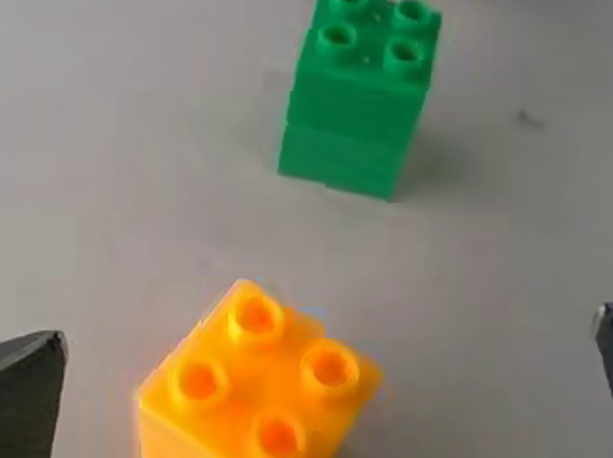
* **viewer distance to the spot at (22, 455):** 0.080 meters.
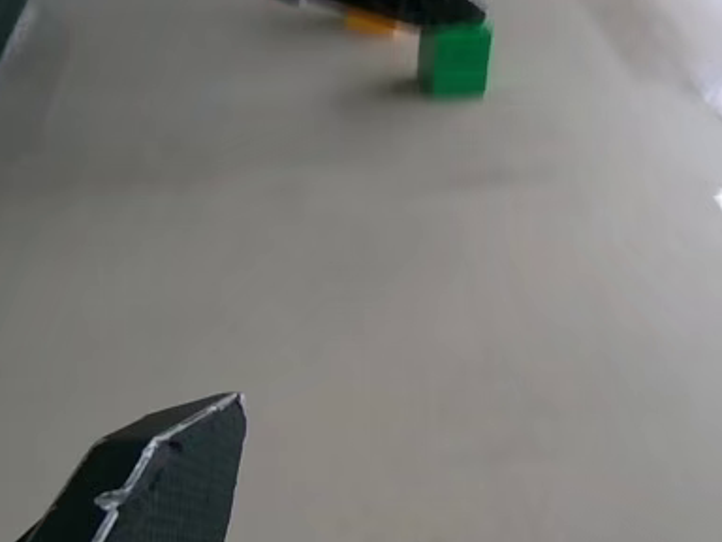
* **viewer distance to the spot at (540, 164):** 0.355 meters.
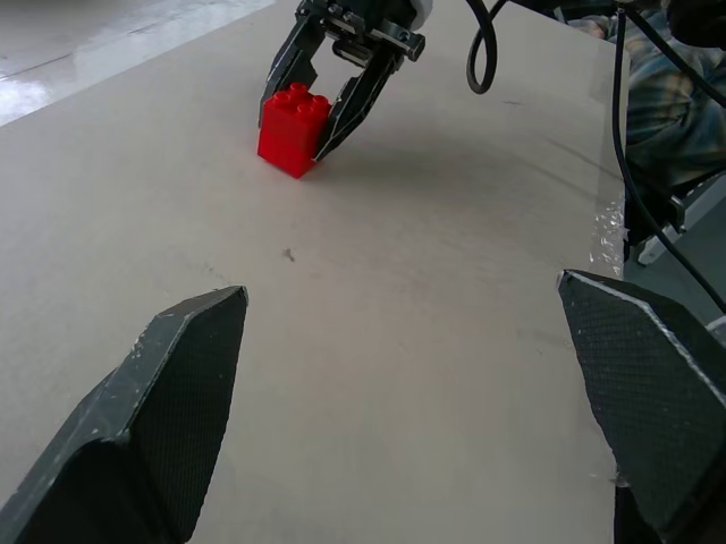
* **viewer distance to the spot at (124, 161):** 0.243 meters.
